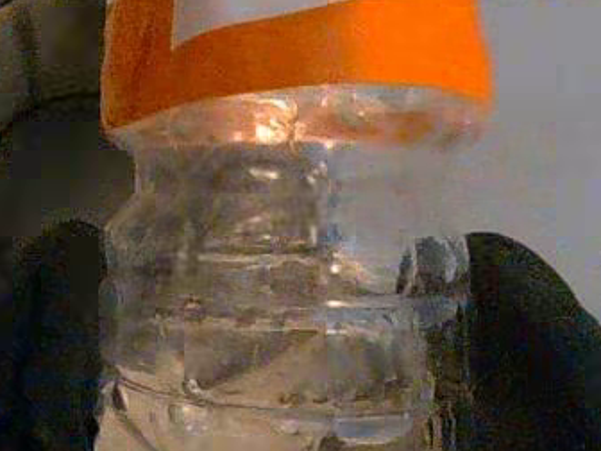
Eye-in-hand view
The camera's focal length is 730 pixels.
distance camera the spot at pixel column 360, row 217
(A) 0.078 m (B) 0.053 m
A
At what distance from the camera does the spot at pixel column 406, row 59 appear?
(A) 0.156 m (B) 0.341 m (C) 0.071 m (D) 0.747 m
C
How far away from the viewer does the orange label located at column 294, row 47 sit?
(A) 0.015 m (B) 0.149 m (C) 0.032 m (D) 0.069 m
D
